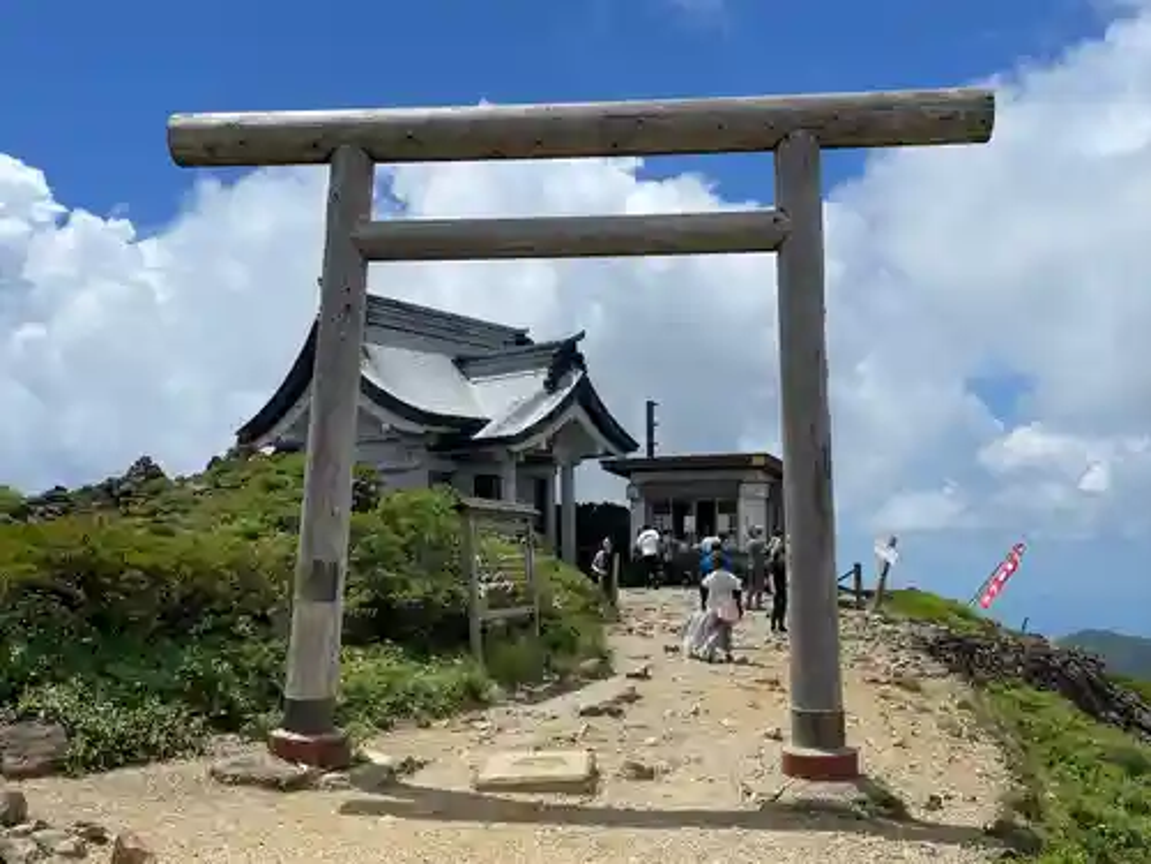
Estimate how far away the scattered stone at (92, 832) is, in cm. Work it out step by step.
Edges: (72, 824), (109, 838)
Real span ≈ 21.0 cm
Apparent span = √((109 - 72)² + (838 - 824)²) = 40 px
Focal length ≈ 1200 px
Depth = focal length · real span / apparent span = 1200 · 21.0 / 40 = 630.0 cm
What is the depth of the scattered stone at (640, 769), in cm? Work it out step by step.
Edges: (619, 768), (657, 772)
Real span ≈ 27.5 cm
Apparent span = √((657 - 619)² + (772 - 768)²) = 38 px
Depth = focal length · real span / apparent span = 1200 · 27.5 / 38 = 868.4 cm
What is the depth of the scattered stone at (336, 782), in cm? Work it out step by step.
Edges: (315, 783), (351, 780)
Real span ≈ 23.6 cm
Apparent span = √((351 - 315)² + (783 - 780)²) = 36 px
Depth = focal length · real span / apparent span = 1200 · 23.6 / 36 = 786.7 cm
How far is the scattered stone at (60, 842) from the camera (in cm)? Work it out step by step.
Edges: (32, 842), (90, 842)
Real span ≈ 29.6 cm
Apparent span = 90 - 32 = 58 px
Depth = focal length · real span / apparent span = 1200 · 29.6 / 58 = 612.4 cm
